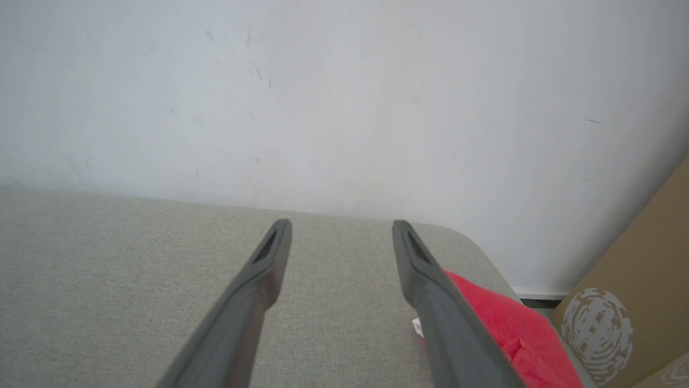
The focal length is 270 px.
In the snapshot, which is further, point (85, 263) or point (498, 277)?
point (498, 277)

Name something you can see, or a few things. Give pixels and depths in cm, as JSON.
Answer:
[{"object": "brown box", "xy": [635, 291], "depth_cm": 56.5}]

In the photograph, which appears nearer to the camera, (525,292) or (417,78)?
(417,78)

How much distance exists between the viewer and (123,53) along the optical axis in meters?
0.43

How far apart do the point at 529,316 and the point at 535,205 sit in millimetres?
439

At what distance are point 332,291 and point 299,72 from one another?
36.8cm

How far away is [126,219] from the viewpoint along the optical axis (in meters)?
0.38

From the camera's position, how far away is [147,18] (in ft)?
1.35

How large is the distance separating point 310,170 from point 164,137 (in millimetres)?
294

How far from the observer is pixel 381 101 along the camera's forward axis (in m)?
0.50

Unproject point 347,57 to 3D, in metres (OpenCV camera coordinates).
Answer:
(0.007, -0.234, 0.457)

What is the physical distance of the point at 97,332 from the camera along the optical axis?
23.2cm

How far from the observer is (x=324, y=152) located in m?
0.55

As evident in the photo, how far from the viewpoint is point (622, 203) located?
640 mm

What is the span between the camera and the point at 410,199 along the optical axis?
61.2 centimetres

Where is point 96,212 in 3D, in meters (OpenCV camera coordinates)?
(-0.367, 0.028, 0.380)

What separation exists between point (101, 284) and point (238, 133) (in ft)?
1.08

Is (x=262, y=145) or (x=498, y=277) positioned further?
(x=262, y=145)
